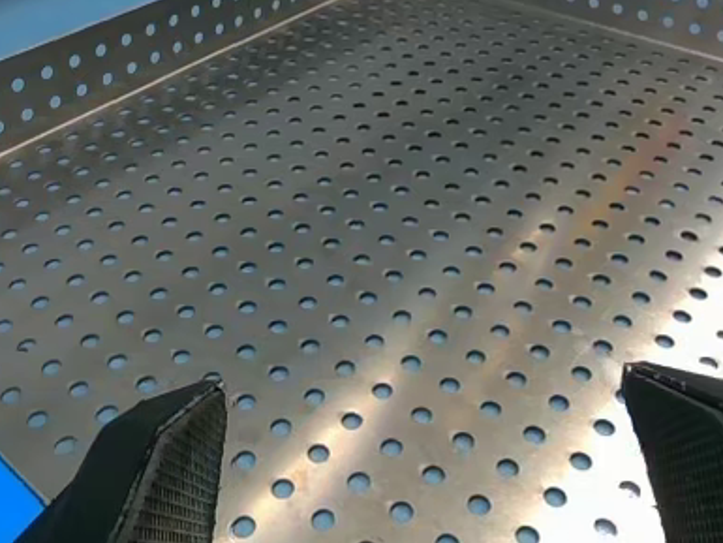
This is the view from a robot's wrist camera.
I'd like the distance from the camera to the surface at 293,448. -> about 217mm
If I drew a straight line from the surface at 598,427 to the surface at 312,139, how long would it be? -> about 189mm
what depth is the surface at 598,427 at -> about 223mm
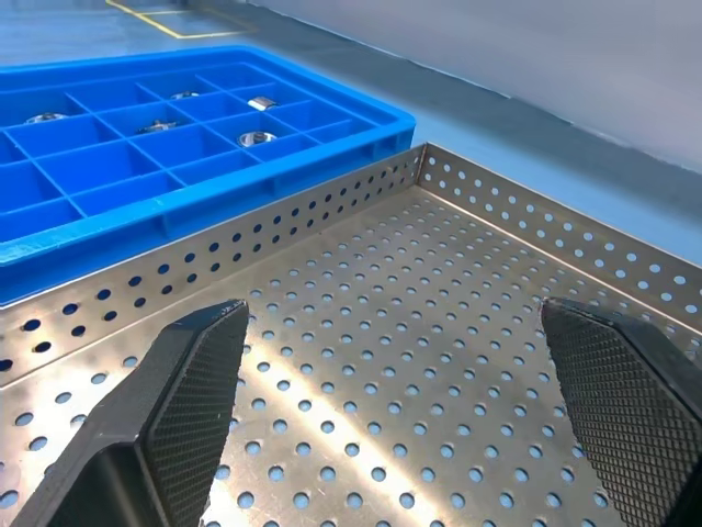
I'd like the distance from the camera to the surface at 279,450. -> about 195mm
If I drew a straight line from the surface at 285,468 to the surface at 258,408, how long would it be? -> about 33mm
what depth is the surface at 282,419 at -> about 207mm
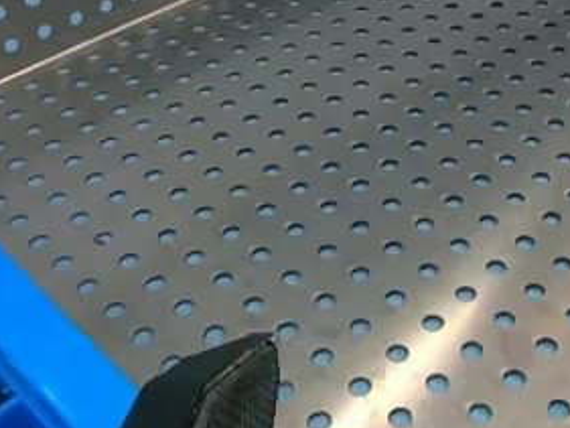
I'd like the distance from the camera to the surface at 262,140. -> about 302mm
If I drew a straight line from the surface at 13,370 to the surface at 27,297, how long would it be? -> about 17mm
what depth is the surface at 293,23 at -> about 365mm
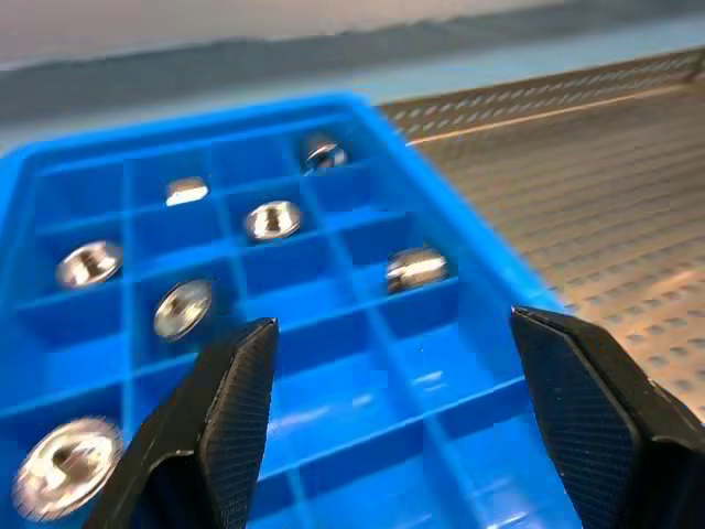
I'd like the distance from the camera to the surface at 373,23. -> about 617mm
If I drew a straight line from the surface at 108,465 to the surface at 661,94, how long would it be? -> about 620mm
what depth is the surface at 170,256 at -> about 252mm
